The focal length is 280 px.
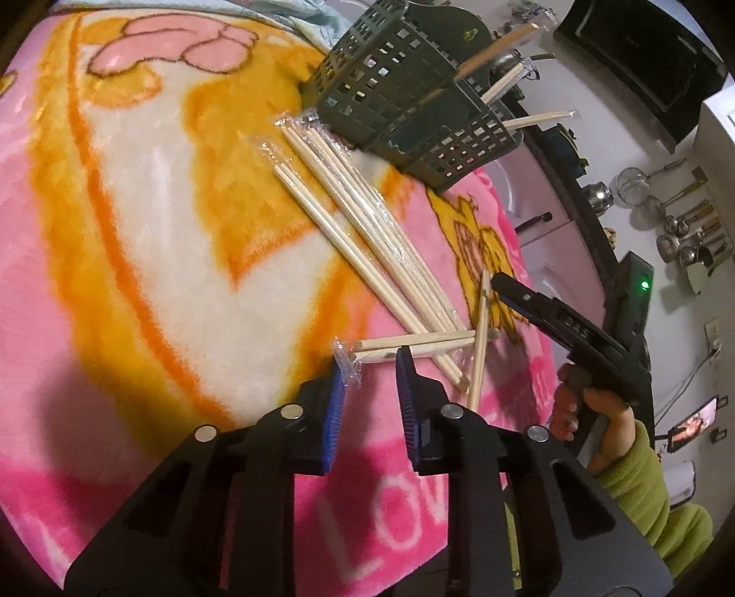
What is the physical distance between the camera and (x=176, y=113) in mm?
107

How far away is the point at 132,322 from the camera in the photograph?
0.073 m

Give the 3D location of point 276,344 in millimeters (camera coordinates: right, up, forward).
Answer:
(-37, -21, 110)

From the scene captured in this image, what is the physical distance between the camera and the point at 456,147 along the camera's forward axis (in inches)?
9.02

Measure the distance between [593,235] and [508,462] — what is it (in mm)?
568

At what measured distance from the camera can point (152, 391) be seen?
0.070 metres

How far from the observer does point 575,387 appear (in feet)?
0.602

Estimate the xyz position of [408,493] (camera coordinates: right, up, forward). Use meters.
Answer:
(0.021, -0.106, 0.120)

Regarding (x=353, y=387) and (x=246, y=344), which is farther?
(x=353, y=387)

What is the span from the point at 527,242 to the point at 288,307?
1.926 feet

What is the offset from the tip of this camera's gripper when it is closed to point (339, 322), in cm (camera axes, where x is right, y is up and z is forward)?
(-1.3, 2.0, 0.6)

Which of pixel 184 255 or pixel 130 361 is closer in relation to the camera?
pixel 130 361

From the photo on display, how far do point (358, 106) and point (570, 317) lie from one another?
8.67 inches

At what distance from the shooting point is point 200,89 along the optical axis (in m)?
0.123

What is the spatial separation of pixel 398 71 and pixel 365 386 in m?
0.199

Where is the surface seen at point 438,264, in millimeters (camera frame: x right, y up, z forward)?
(57, 23, 225)

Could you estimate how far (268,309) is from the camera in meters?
0.113

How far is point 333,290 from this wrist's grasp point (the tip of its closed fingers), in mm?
41

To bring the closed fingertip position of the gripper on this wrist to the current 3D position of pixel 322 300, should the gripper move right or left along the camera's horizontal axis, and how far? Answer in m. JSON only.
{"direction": "left", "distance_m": 0.021}

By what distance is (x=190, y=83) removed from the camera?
11.9cm

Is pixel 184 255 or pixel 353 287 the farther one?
pixel 353 287

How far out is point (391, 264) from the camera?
0.575ft

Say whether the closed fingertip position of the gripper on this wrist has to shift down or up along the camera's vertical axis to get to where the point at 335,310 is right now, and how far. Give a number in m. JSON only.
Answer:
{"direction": "up", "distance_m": 0.026}

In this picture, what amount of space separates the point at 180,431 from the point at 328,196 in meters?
0.147

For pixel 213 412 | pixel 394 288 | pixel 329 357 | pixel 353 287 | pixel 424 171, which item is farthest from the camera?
pixel 424 171

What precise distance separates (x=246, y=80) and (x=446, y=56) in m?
0.180

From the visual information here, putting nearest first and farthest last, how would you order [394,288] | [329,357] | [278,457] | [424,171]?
[278,457]
[329,357]
[394,288]
[424,171]
